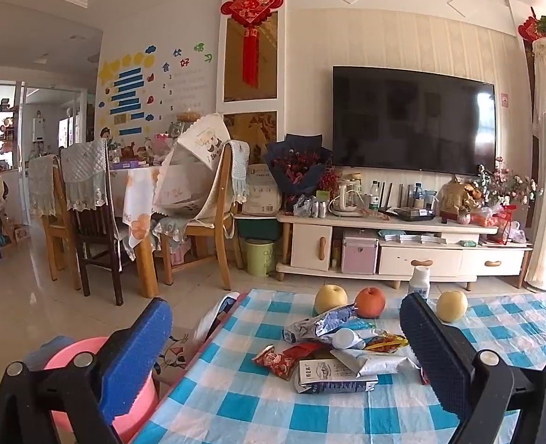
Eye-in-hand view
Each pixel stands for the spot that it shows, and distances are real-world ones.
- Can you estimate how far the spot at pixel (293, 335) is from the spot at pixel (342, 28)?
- A straight line from the spot at pixel (342, 28) to the spot at pixel (293, 335) would be 7.0 feet long.
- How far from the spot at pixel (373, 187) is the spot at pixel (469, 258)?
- The vector from the spot at pixel (469, 258) to the spot at pixel (373, 187) has a length of 2.8 feet.
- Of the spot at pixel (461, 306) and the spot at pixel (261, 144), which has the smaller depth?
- Of the spot at pixel (261, 144) and the spot at pixel (461, 306), the one nearer the lens is the spot at pixel (461, 306).
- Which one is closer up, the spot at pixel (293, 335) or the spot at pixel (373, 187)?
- Checking the spot at pixel (293, 335) against the spot at pixel (373, 187), the one with less depth is the spot at pixel (293, 335).
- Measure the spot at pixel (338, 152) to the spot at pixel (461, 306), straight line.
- From the spot at pixel (338, 152) to the spot at pixel (461, 306) it is 5.0 feet.
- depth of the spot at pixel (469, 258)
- Relative to the camera, the spot at pixel (469, 258) sits at a depth of 5.1 feet.
